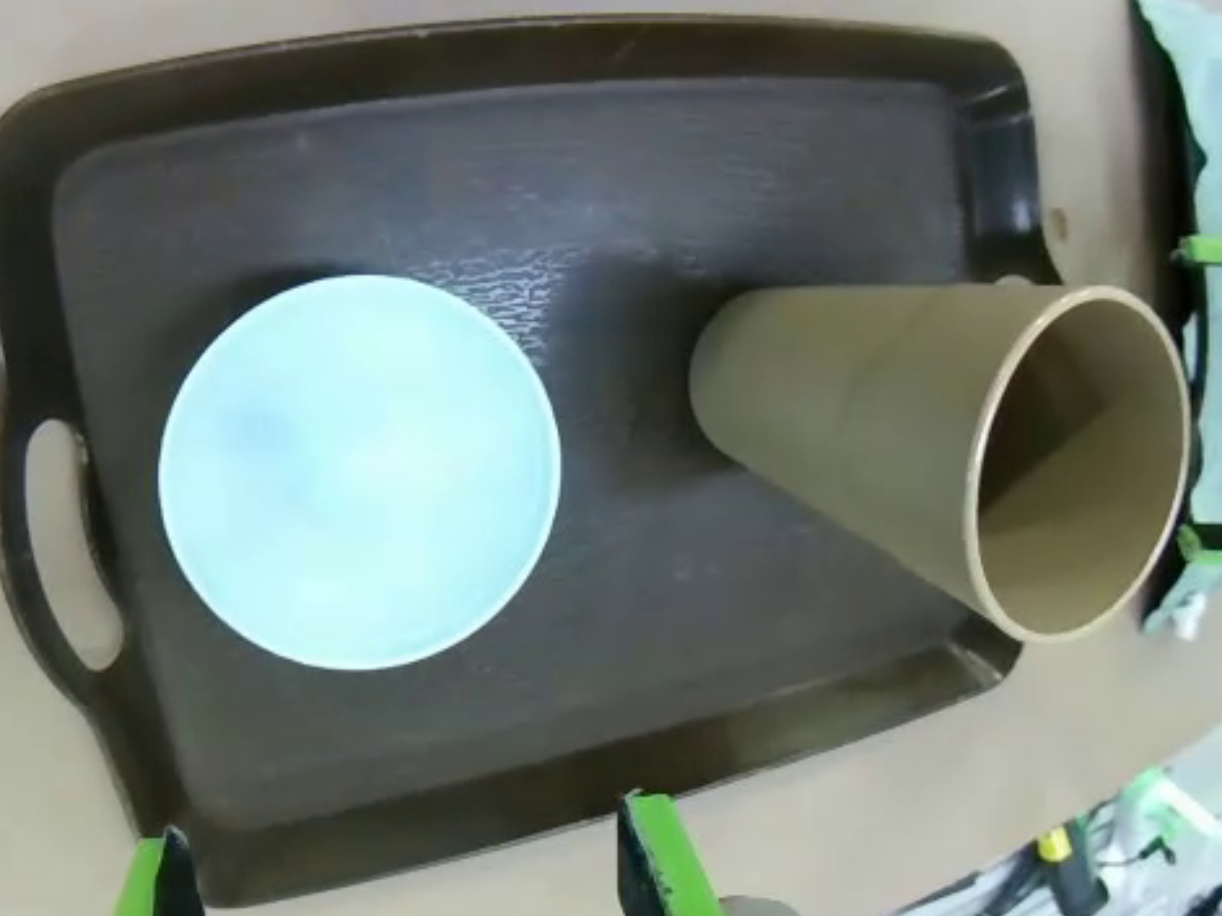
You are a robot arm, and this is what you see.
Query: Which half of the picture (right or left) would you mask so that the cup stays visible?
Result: left
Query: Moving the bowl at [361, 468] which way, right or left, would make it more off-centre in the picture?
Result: left
